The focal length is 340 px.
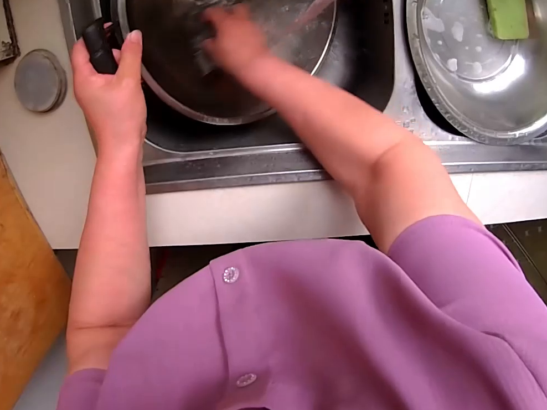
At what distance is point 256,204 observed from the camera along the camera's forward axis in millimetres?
435

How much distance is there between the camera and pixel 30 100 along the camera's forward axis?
33.5cm

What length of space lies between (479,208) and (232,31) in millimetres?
424

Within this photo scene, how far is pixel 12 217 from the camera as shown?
40.5 cm

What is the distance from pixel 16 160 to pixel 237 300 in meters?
0.402

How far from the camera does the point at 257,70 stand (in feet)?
1.254

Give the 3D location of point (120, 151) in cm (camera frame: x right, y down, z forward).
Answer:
(-14.0, -5.0, 28.9)

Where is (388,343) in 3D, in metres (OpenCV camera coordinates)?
(0.062, 0.072, 0.160)

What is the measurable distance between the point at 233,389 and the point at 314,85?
0.298 m

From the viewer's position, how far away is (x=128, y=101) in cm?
27.5

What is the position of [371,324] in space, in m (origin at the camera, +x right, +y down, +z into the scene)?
(0.055, 0.065, 0.173)

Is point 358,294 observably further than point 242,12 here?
No

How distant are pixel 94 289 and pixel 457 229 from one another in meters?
0.327

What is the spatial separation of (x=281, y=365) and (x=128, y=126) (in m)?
0.238

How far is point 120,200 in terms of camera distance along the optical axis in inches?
11.84

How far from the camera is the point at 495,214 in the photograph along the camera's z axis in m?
0.447

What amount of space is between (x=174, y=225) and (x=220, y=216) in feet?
0.227

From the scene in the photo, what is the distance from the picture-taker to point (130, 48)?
274mm

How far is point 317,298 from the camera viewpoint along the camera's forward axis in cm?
20.9
